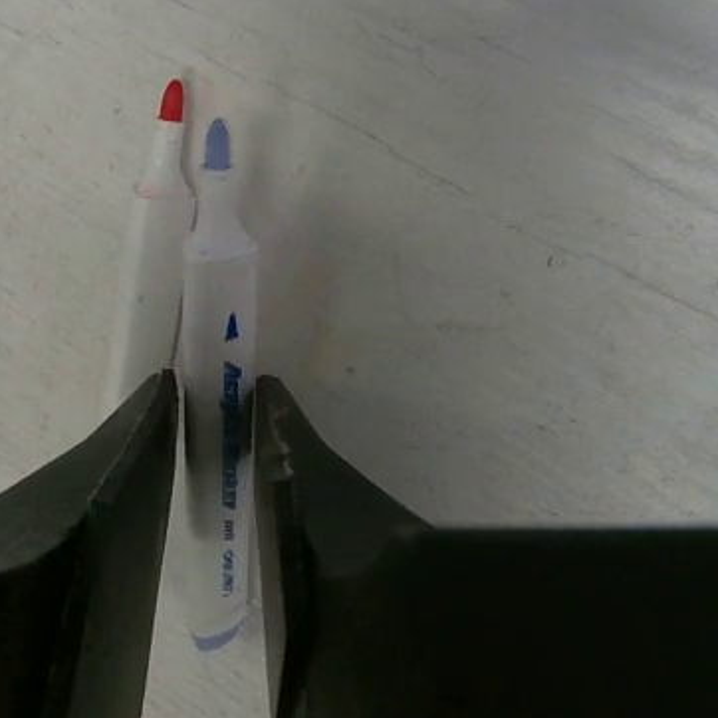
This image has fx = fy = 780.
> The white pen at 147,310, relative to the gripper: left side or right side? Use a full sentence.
To line up with the white pen at 147,310, the gripper must shift left.
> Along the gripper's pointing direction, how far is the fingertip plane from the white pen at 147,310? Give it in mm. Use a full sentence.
Along where the gripper points, the separation between its tips and the white pen at 147,310 is 10 millimetres.
